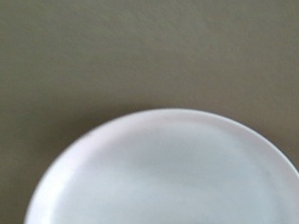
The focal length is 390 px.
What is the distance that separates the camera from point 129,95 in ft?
0.797

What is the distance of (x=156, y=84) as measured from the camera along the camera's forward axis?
0.242m

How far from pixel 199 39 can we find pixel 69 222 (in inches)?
5.51

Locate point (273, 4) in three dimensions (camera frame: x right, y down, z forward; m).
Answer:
(0.072, -0.062, 0.235)

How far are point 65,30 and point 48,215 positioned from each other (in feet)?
0.370

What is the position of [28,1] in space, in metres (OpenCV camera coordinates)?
(-0.070, -0.063, 0.239)

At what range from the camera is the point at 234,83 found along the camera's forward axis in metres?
0.240

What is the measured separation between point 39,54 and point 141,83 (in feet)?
0.207

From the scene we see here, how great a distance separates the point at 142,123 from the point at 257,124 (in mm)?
71

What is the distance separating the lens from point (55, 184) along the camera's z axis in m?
0.237

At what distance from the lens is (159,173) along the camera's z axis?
0.245 metres

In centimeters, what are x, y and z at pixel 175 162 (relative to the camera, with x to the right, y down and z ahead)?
(1.7, 3.2, 24.3)

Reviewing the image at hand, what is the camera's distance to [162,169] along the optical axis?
0.801 feet

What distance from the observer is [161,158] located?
0.798ft

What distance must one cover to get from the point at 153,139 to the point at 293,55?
98mm

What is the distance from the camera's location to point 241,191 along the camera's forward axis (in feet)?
0.800

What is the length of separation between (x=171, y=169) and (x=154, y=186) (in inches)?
0.62

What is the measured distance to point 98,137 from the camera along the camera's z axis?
0.232 meters
